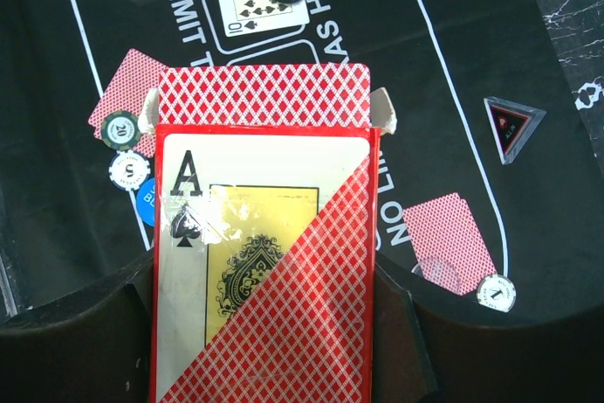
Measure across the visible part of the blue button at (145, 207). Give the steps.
Real size ≈ 4.0 cm
Edges: (145, 182), (145, 223)
Apparent size = 223 - 182 = 41 px
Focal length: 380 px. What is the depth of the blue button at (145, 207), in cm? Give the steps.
Distance = focal length · real size / apparent size = 380 · 4.0 / 41 = 37.1 cm
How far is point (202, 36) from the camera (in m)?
0.38
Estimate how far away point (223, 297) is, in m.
0.11
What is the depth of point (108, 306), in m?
0.08
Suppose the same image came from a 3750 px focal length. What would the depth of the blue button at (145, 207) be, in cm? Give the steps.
Distance = focal length · real size / apparent size = 3750 · 4.0 / 41 = 365.9 cm
